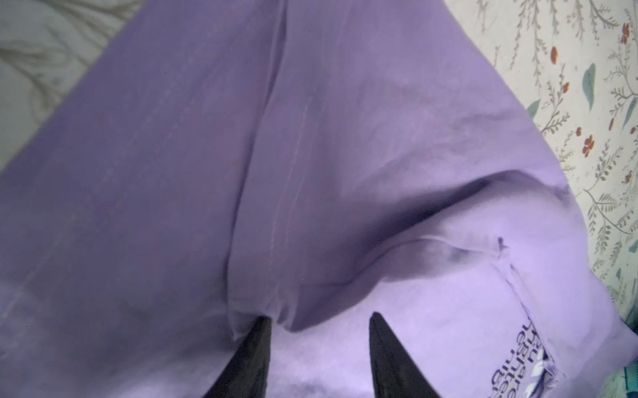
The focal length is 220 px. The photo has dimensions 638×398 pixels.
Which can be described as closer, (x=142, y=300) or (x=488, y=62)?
(x=142, y=300)

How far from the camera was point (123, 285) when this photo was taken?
0.073 metres

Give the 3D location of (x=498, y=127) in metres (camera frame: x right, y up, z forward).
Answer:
(0.095, 0.036, 0.119)

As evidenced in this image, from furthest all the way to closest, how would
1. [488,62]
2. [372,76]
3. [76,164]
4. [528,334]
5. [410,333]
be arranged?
[528,334] → [410,333] → [488,62] → [372,76] → [76,164]

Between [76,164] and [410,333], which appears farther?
[410,333]

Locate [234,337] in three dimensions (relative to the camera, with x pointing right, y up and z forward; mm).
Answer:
(-34, -52, 90)

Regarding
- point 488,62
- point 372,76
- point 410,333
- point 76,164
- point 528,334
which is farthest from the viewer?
point 528,334

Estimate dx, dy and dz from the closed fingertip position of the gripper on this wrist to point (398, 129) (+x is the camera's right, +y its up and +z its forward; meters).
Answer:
(0.036, 0.080, 0.005)

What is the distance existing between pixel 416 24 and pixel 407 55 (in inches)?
0.47

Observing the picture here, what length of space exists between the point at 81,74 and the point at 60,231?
43 millimetres

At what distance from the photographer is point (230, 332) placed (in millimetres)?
90

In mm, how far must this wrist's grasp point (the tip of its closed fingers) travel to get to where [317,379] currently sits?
43

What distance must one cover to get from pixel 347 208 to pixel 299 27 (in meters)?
0.067

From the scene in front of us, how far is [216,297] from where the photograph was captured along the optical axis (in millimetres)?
85

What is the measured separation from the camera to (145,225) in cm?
7.4

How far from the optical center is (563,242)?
0.501 ft

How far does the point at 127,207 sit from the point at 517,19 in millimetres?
201

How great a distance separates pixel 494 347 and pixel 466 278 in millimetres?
88

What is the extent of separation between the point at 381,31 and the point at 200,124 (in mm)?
77

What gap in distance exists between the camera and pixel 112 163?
0.068m

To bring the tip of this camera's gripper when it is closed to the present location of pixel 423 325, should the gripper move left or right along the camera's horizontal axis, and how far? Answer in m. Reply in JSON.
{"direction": "right", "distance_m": 0.067}

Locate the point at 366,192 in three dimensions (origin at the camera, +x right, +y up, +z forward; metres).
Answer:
(0.021, 0.003, 0.100)

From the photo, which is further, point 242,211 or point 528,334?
point 528,334

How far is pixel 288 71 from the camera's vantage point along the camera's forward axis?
81 mm

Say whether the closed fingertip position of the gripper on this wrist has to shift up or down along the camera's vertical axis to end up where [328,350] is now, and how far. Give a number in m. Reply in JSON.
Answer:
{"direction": "down", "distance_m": 0.022}

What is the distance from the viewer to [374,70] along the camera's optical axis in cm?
9.1

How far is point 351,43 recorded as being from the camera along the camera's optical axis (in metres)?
0.086
